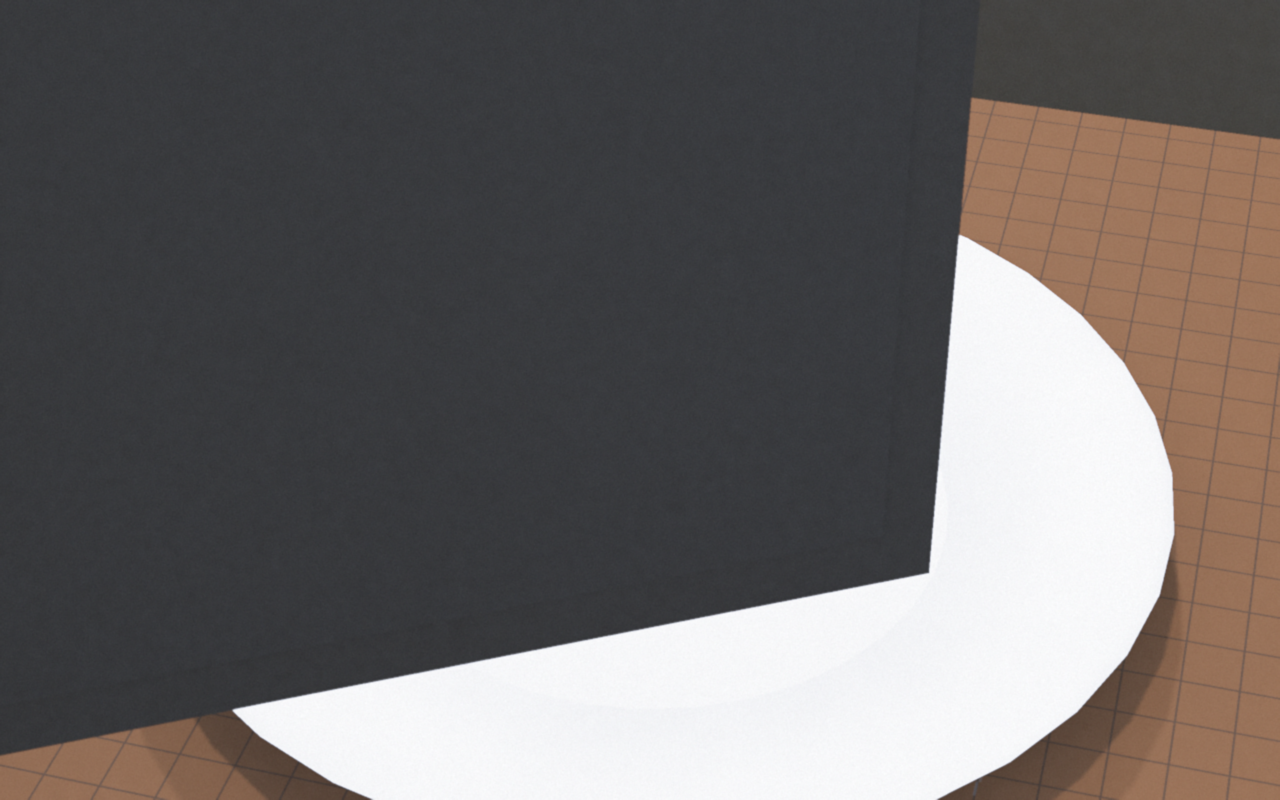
- the spot at pixel 736,361 camera distance (centimetres): 36.9
- the spot at pixel 49,41 camera distance (centimetres): 30.8
- the spot at pixel 1099,57 camera distance (centimetres): 105.3
- the spot at pixel 516,785 camera distance (centimetres): 54.7
- the spot at pixel 324,467 camera distance (centimetres): 36.1
- the spot at pixel 591,430 camera distance (centimetres): 37.0
- point-to-point distance the spot at pixel 1099,57–the spot at pixel 591,430 (centimetres): 72.8
- estimated depth of the spot at pixel 639,155 (centimetres): 34.2
